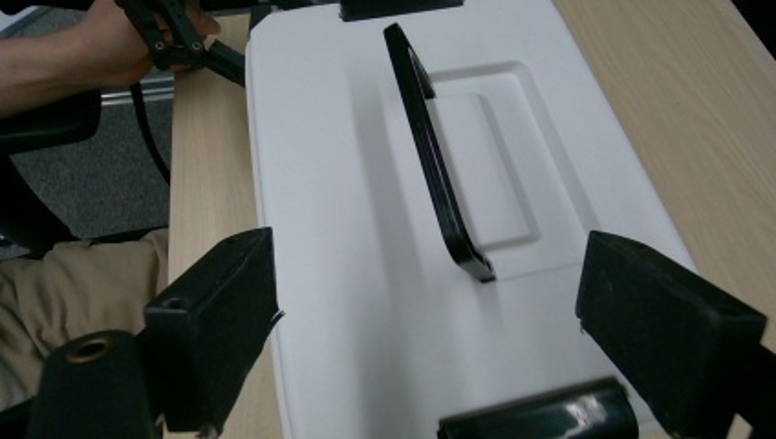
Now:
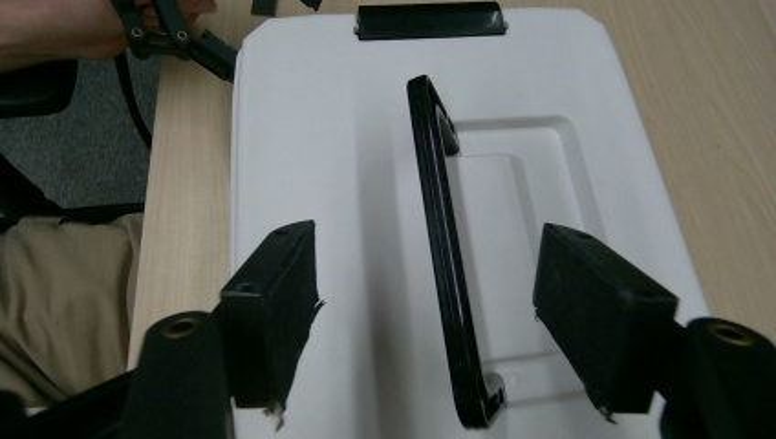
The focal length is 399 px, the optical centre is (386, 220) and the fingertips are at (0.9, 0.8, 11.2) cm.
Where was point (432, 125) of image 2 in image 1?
[409, 65]
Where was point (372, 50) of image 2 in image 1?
[355, 28]
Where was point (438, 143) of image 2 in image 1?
[417, 85]
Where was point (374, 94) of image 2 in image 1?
[360, 62]
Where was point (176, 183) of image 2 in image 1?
[196, 185]
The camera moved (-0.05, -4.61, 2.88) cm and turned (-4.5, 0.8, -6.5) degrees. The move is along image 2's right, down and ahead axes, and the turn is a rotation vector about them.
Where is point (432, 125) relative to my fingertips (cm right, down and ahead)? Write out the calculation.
In image 1: (409, 65)
Lens distortion: small
Without the rotation = (409, 65) rotated by (4.5, -0.8, 6.5) degrees = (424, 31)
Parallax in y = 31 - 125 = -94 px
Pixels from centre = 31 - 220 = -189 px
Depth = (focal length · move down - pixels from centre · move ahead) / parallax = (399 · (-4.61) - (-189) · 2.88) / (-94) = (-1839.39 - (-544.32)) / (-94) = -1295.07 / (-94) = 13.8 cm
Right of the camera = (x - centre x) · depth / focal length = (432 - 386) · 13.8 / 399 = 1.6 cm
Down from the camera = (y - centre y) · depth / focal length = (125 - 220) · 13.8 / 399 = -3.3 cm
Offset = (right, down, depth) - fingertips = (1.6, -3.3, 13.8) - (0.9, 0.8, 11.2) = (0.7, -4.1, 2.6) cm
Between the fingers? no
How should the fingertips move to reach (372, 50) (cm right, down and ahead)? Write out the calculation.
In image 1: (355, 28)
Lens distortion: small
Without the rotation = (355, 28) rotated by (4.5, -0.8, 6.5) degrees = (373, -15)
Parallax in y = -15 - 50 = -65 px
Pixels from centre = -15 - 220 = -235 px
Depth = (focal length · move down - pixels from centre · move ahead) / parallax = (399 · (-4.61) - (-235) · 2.88) / (-65) = (-1839.39 - (-676.8)) / (-65) = -1162.59 / (-65) = 17.9 cm
Right of the camera = (x - centre x) · depth / focal length = (372 - 386) · 17.9 / 399 = -0.6 cm
Down from the camera = (y - centre y) · depth / focal length = (50 - 220) · 17.9 / 399 = -7.6 cm
Offset = (right, down, depth) - fingertips = (-0.6, -7.6, 17.9) - (0.9, 0.8, 11.2) = (-1.5, -8.4, 6.7) cm
Between the fingers? no
